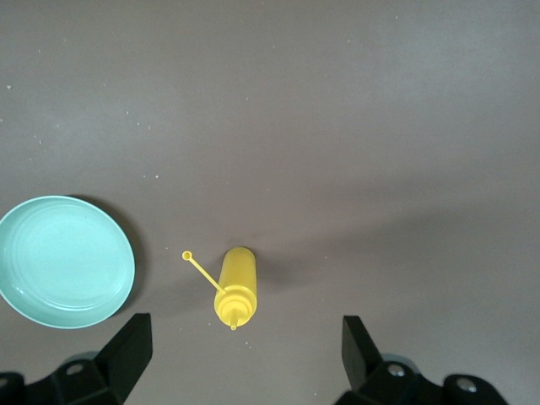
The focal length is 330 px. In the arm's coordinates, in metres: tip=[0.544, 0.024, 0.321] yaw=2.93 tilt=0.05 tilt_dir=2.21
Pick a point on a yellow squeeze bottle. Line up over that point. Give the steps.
Yellow squeeze bottle: pixel (234, 291)
Spot straight below the gripper: (254, 211)
Offset right in the image: about -0.022 m
Offset up in the image: about -0.065 m
Image right, in the arm's axes = (cos(yaw), sin(yaw)) = (cos(2.93), sin(2.93)) = (-0.978, 0.210)
Image up, in the arm's axes = (-sin(yaw), cos(yaw)) = (-0.210, -0.978)
Move = offset right * image right + offset up * image up = -0.022 * (-0.978, 0.210) + (-0.065) * (-0.210, -0.978) = (0.035, 0.059) m
Target = tip + move = (0.544, 0.024) + (0.035, 0.059) = (0.579, 0.083) m
Distance to move = sqrt(0.035^2 + 0.059^2) = 0.069 m
Lined up to begin with (within 0.02 m)? 0.069 >= 0.02, so no
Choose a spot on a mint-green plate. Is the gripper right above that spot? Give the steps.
Mint-green plate: pixel (61, 261)
Spot straight below the gripper: (254, 211)
Offset right in the image: about -0.288 m
Offset up in the image: about -0.070 m
Image right, in the arm's axes = (cos(yaw), sin(yaw)) = (cos(2.93), sin(2.93)) = (-0.978, 0.210)
Image up, in the arm's axes = (-sin(yaw), cos(yaw)) = (-0.210, -0.978)
Move = offset right * image right + offset up * image up = -0.288 * (-0.978, 0.210) + (-0.070) * (-0.210, -0.978) = (0.296, 0.008) m
Target = tip + move = (0.544, 0.024) + (0.296, 0.008) = (0.840, 0.032) m
Distance to move = sqrt(0.296^2 + 0.008^2) = 0.296 m
Lined up (within 0.02 m)? 0.296 >= 0.02, so no
